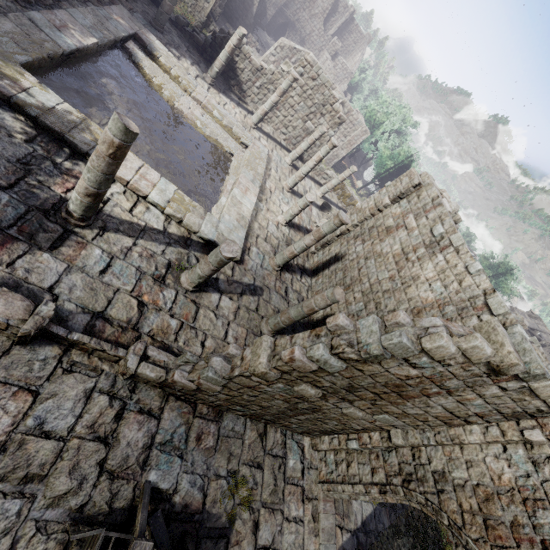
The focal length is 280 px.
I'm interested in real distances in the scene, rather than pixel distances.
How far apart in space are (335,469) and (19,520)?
7.64 m

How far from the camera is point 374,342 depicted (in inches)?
182

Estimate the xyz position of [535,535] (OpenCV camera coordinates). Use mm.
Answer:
(4976, 4976, 5246)

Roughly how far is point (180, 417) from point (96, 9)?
623 inches

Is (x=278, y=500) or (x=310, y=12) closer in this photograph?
(x=278, y=500)

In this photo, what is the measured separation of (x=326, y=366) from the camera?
16.6 ft

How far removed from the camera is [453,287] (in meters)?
9.05

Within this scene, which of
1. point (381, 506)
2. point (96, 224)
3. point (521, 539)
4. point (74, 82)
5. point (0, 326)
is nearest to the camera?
point (0, 326)

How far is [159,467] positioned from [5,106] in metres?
9.89

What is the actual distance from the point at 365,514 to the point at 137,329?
10.1 metres

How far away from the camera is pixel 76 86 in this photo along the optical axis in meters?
9.52

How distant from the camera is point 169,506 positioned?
5922mm

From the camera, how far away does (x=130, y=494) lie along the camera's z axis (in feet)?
18.2

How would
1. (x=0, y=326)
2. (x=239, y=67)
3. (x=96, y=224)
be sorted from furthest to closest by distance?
(x=239, y=67)
(x=96, y=224)
(x=0, y=326)

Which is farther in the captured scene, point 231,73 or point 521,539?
point 231,73

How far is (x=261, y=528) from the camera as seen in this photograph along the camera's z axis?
702cm

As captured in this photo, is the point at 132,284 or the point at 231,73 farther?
the point at 231,73

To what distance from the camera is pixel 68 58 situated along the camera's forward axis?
375 inches

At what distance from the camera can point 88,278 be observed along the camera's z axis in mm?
6746

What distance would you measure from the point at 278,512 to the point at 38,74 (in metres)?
14.9

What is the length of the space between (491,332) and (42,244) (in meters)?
9.34

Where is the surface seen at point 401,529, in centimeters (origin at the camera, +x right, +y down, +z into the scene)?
(498, 1001, 1080)

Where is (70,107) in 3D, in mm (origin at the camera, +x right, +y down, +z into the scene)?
(-6135, -5024, 8266)
